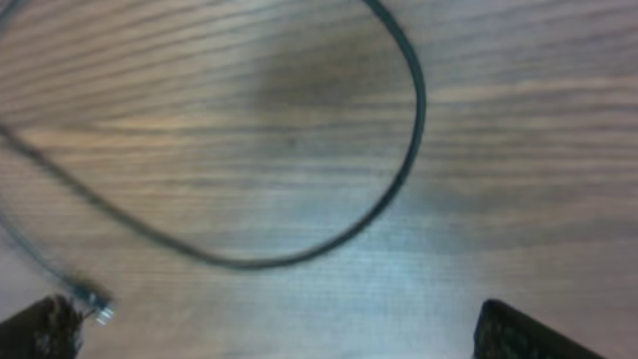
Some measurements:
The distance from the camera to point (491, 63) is 7.7 in.
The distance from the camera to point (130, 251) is 10.1 in.
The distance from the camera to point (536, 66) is 7.6 in.
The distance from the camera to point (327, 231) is 9.3 in.
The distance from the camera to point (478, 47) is 7.6 in.
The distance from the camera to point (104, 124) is 8.8 in.
